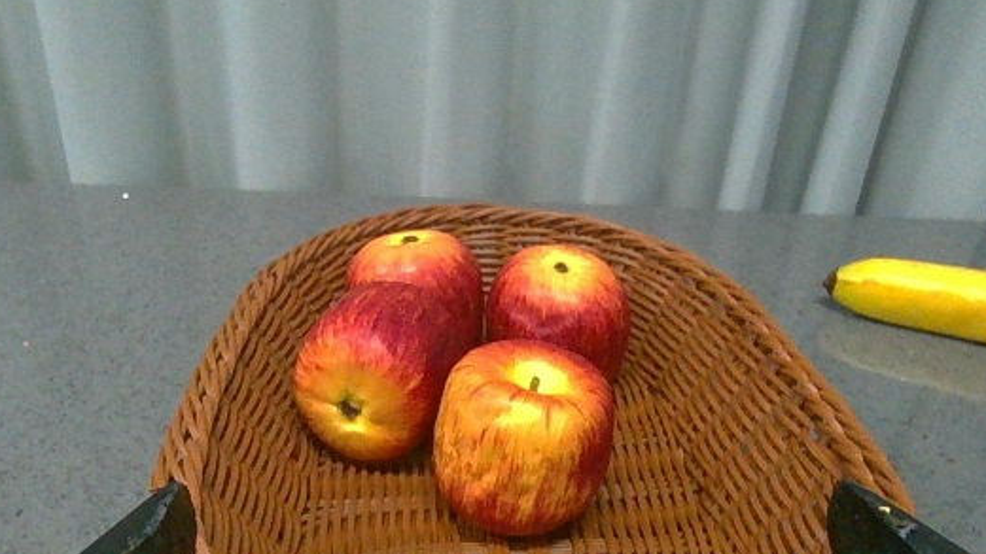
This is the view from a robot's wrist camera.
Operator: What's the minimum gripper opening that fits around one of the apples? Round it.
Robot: 6 cm
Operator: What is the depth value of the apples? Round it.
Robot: 26 cm
